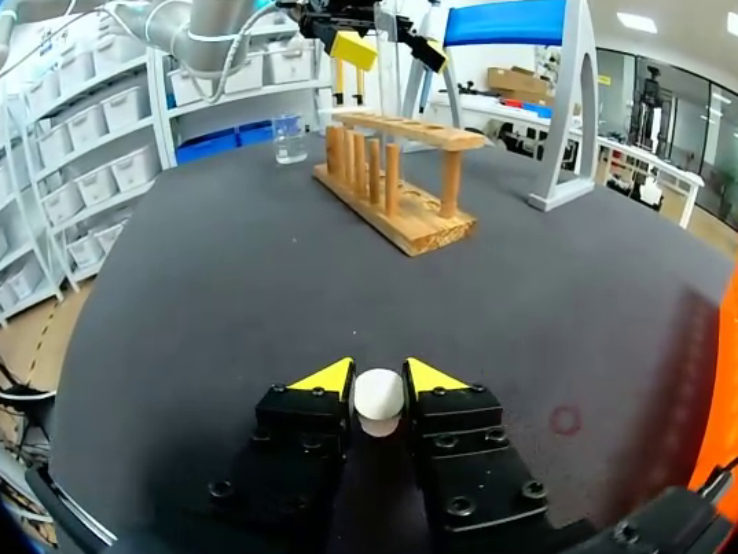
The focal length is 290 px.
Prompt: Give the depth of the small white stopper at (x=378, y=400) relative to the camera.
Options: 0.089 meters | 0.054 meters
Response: 0.089 meters

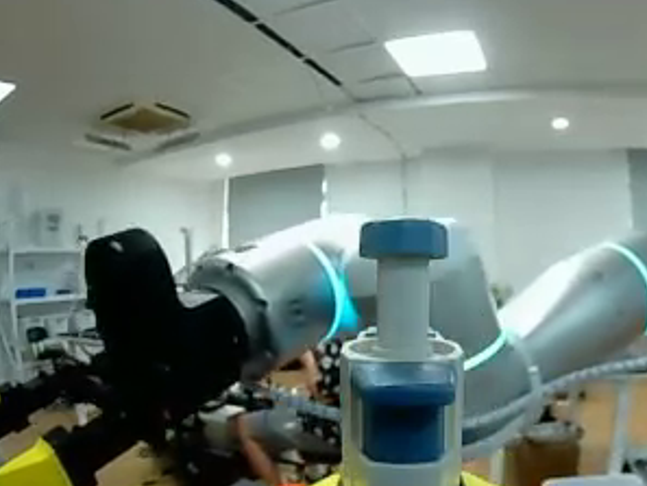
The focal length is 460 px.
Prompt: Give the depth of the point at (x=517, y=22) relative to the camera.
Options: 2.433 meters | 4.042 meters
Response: 2.433 meters

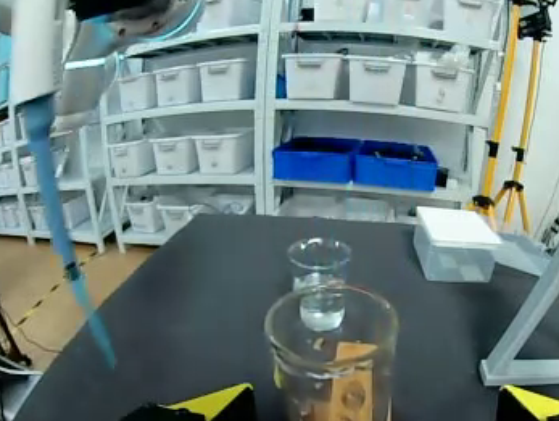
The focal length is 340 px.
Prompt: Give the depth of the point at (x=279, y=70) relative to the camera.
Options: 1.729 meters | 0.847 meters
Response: 1.729 meters

